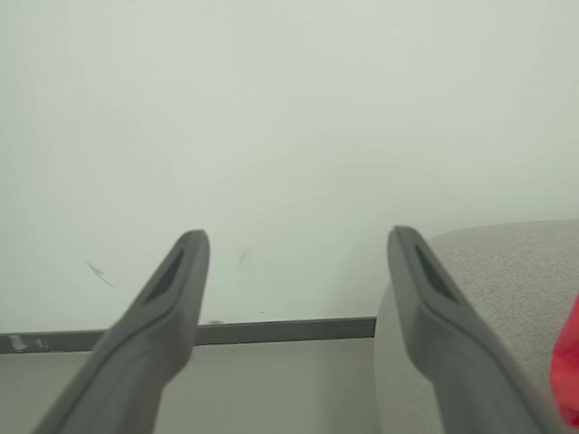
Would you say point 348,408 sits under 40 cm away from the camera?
No
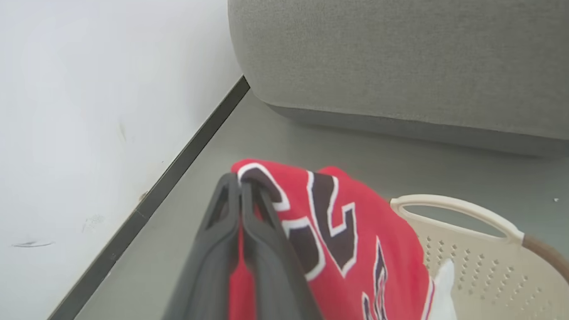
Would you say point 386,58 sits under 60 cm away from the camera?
Yes
